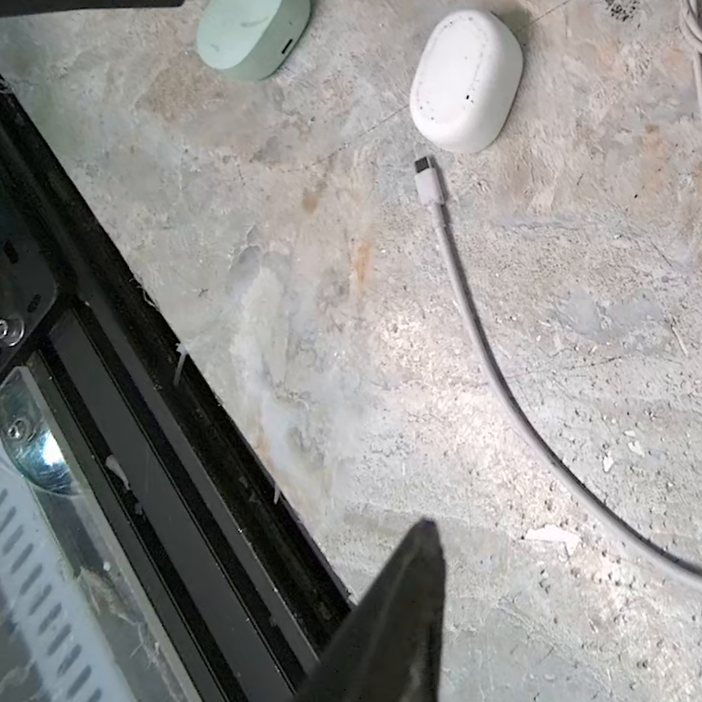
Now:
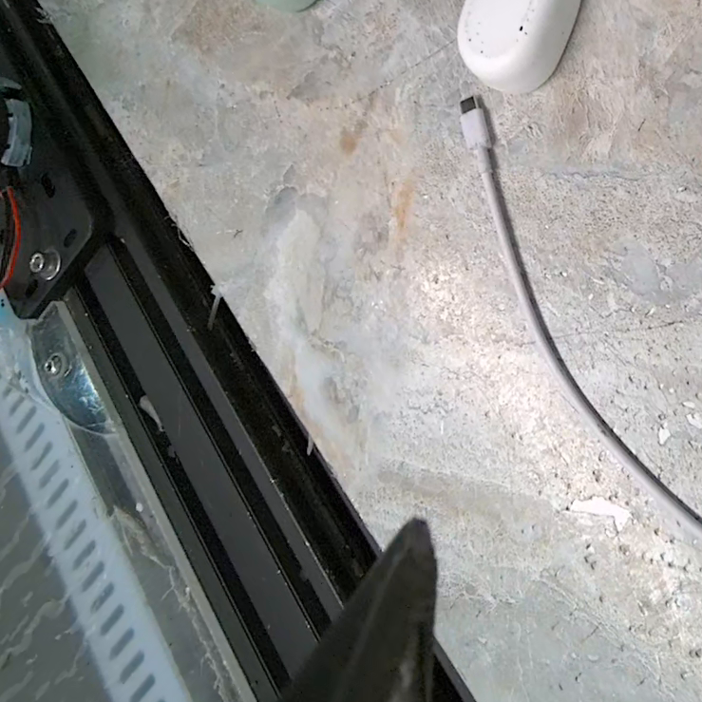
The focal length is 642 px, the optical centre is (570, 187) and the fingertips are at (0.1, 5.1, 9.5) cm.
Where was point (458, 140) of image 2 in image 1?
[413, 197]
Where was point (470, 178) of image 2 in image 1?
[425, 232]
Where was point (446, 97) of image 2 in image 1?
[402, 157]
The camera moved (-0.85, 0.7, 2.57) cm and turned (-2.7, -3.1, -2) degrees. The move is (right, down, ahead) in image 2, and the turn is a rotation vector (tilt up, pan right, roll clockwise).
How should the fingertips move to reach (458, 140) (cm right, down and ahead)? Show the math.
Match in image 1: (413, 197)
Lens distortion: small, but non-square pixels can throw off triangulation
Depth by eye ≈ 27.9 cm
Right of the camera = (x - centre x) × depth / focal length = (458 - 570) × 27.9 / 642 = -4.9 cm
Down from the camera = (y - centre y) × depth / focal length = (140 - 187) × 27.9 / 642 = -2.0 cm
From the fingertips = (right, down, depth) - fingertips = (-4.9, -2.0, 27.9) - (0.1, 5.1, 9.5) = (-5.0, -7.1, 18.4) cm
Between the fingers? no
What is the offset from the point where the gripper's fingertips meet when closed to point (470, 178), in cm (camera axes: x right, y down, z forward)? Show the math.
Match in image 1: (425, 232)
Lens distortion: small, but non-square pixels can throw off triangulation
Depth by eye ≈ 27.4 cm
Right of the camera = (x - centre x) × depth / focal length = (470 - 570) × 27.4 / 642 = -4.3 cm
Down from the camera = (y - centre y) × depth / focal length = (178 - 187) × 27.4 / 642 = -0.4 cm
From the fingertips = (right, down, depth) - fingertips = (-4.3, -0.4, 27.4) - (0.1, 5.1, 9.5) = (-4.4, -5.5, 17.9) cm
Between the fingers? no
